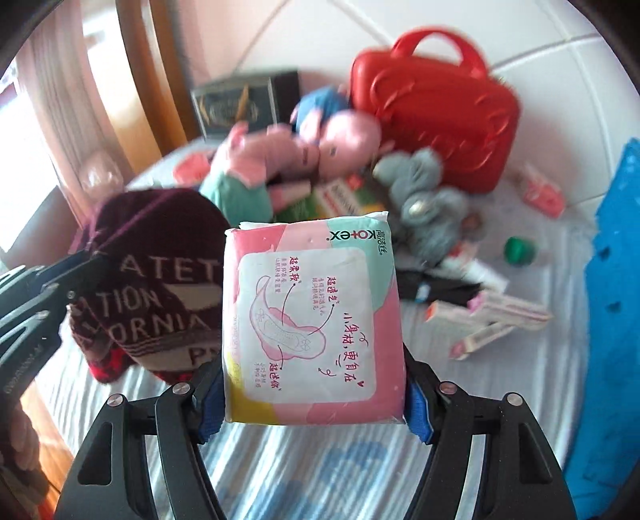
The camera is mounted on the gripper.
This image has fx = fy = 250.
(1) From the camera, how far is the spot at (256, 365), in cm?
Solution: 8.7 cm
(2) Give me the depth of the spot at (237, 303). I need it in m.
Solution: 0.093 m
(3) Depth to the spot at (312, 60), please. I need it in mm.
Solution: 420 mm
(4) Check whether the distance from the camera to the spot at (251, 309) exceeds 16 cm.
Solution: no
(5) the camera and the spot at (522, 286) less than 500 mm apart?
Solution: yes
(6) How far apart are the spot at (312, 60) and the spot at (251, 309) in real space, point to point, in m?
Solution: 0.609 m
